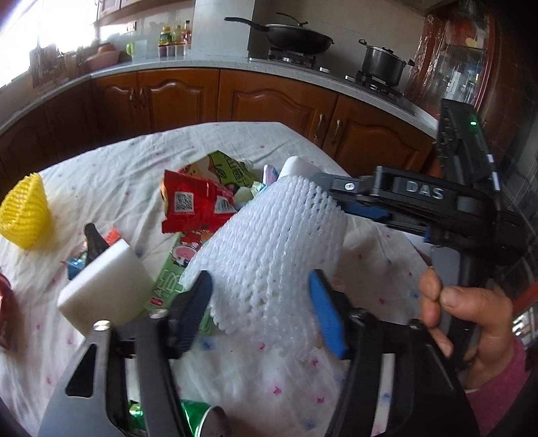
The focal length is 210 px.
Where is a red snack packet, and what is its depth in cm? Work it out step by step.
Location: (195, 204)
Edges: (198, 178), (198, 229)
Apparent size = 229 − 178 = 51 px
Actual size ≈ 4.2 cm
Distance from the camera = focal length × actual size / apparent size = 210 × 4.2 / 51 = 17.3 cm
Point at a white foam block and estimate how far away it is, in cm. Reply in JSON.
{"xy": [113, 288], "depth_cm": 11.3}
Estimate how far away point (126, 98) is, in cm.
78.3
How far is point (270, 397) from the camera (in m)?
0.11
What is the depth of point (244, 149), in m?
0.33
